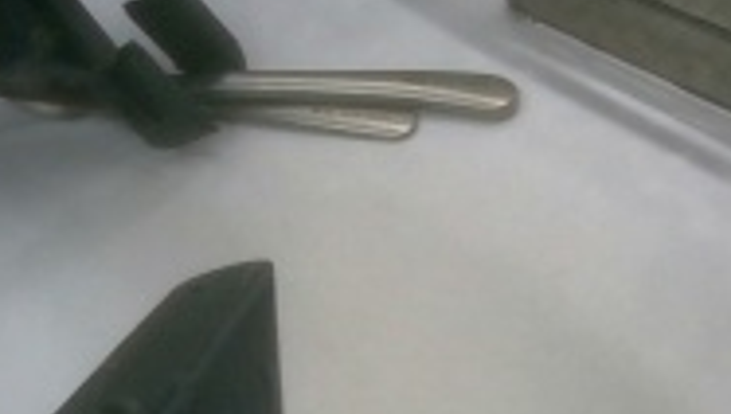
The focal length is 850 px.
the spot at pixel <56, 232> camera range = 308mm
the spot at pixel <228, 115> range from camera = 320mm
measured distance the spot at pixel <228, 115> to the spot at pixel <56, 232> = 72mm
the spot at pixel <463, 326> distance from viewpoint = 238mm
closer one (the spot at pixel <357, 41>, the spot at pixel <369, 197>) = The spot at pixel <369, 197>
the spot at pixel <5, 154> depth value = 343mm
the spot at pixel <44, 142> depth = 341mm
